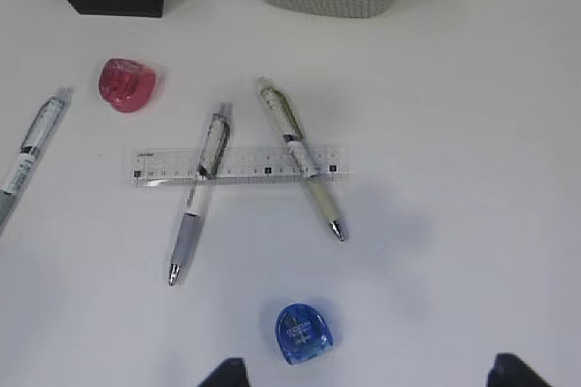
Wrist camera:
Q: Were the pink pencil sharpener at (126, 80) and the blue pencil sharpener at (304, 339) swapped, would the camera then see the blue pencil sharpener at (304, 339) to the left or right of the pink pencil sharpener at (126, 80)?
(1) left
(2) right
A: 1
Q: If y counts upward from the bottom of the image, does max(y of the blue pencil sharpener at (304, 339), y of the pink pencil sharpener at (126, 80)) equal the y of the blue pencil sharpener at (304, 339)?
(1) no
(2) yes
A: 1
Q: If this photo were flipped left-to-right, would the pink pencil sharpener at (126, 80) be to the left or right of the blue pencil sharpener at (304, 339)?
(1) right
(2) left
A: 1
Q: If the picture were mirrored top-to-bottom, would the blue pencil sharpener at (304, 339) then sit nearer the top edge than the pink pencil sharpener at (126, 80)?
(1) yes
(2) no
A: 1
